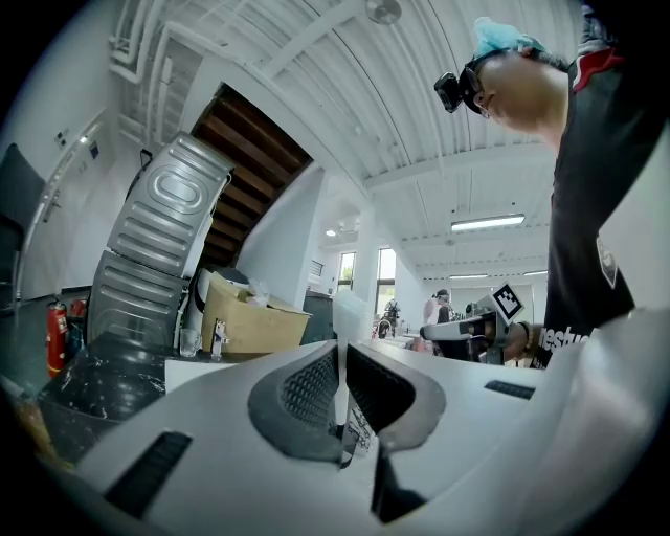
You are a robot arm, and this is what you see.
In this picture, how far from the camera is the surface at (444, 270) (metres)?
Approx. 4.20 metres.
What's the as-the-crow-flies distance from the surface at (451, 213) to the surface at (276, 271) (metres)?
Approx. 2.73 metres.
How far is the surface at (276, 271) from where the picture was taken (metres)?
Approx. 1.55 metres.
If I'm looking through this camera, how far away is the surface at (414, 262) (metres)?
Approx. 4.39 metres.
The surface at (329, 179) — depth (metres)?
Approx. 1.70 metres.
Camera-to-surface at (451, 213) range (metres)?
Approx. 2.19 metres.
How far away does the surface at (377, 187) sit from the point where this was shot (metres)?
Approx. 1.91 metres.
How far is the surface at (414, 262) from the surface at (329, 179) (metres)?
Approx. 3.69 metres.
